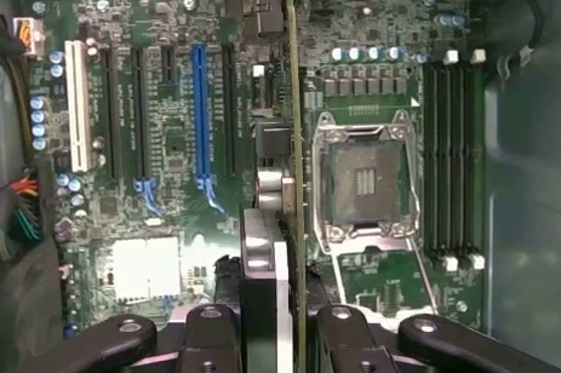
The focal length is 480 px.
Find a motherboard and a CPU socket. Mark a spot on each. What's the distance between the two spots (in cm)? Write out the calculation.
Motherboard: pixel (154, 90), depth ≈ 32.8 cm
CPU socket: pixel (364, 165), depth ≈ 34.1 cm
Offset across the image ≈ 15.6 cm
Depth offset = 34.1 - 32.8 = 1.3 cm
Total distance = √(offset across the image² + depth offset²) = √(15.6² + 1.3²) = 15.7 cm
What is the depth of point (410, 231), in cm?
34.6
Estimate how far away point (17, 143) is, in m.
0.316
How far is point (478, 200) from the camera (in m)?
0.351
